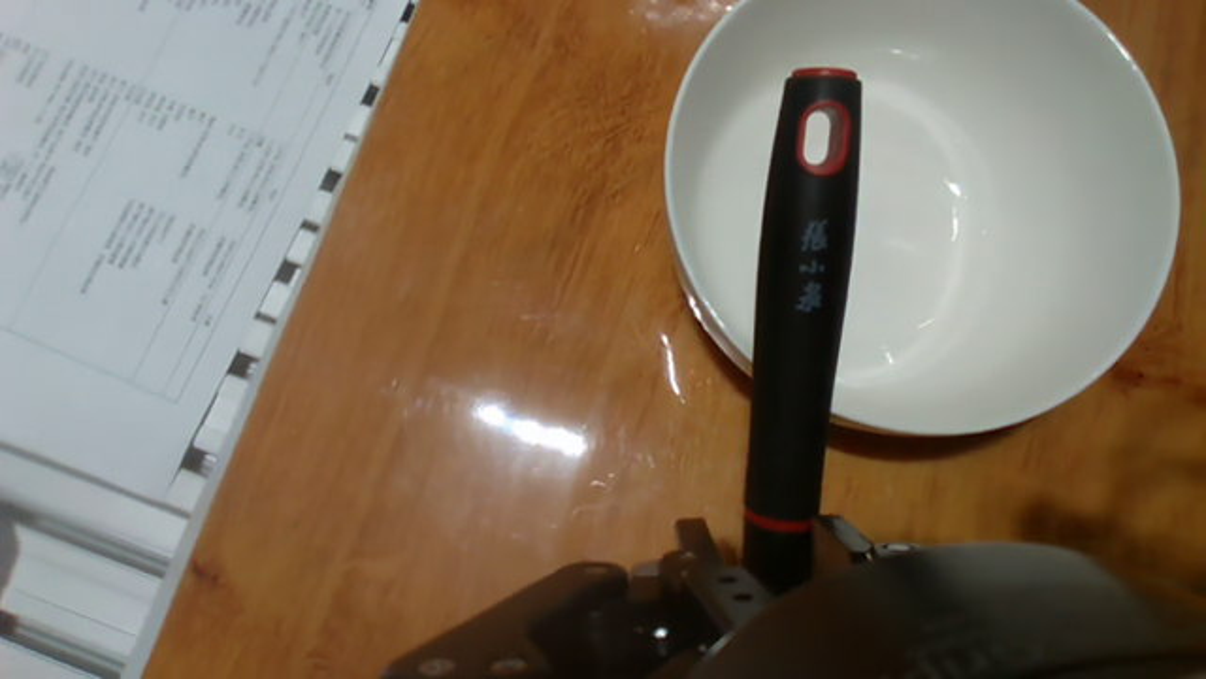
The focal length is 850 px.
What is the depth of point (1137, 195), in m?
0.314
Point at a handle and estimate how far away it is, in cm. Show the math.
Location: (805, 253)
Edge pixels: (756, 325), (838, 334)
Span in the image = sqrt((838 - 756)^2 + (334 - 325)^2) = 82 px
True span: about 2.3 cm
Depth = focal length * true span / span in the image = 850 * 2.3 / 82 = 23.8 cm
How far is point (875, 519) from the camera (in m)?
0.362
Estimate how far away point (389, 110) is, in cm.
39.7
